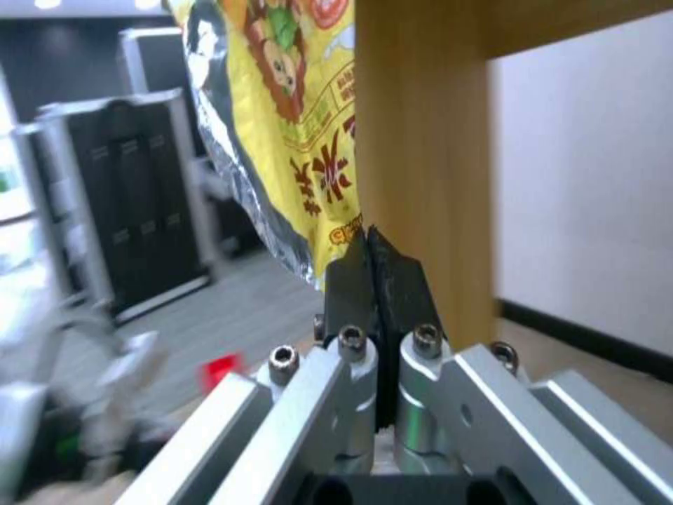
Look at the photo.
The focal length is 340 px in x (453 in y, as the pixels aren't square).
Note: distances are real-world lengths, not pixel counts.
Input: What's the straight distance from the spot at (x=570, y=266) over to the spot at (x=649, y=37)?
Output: 396mm
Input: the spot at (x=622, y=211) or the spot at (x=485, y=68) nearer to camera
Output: the spot at (x=485, y=68)
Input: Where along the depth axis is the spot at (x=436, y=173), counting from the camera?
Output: 592mm
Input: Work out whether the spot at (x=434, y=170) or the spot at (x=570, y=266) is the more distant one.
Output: the spot at (x=570, y=266)
